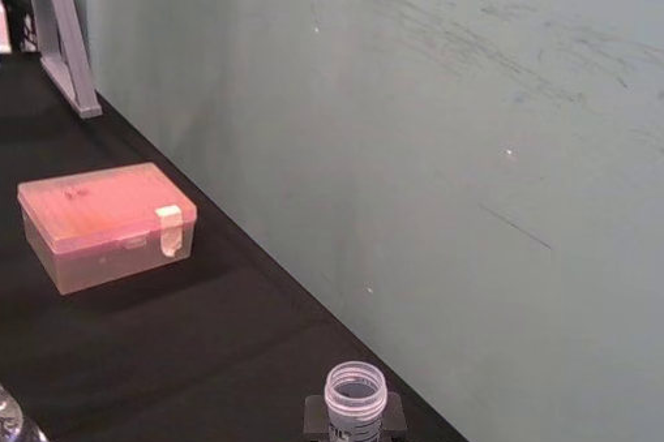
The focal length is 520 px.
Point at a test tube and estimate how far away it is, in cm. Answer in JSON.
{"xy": [355, 385], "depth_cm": 15.0}
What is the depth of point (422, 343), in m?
0.873
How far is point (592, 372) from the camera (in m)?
0.666
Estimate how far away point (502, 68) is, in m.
0.638
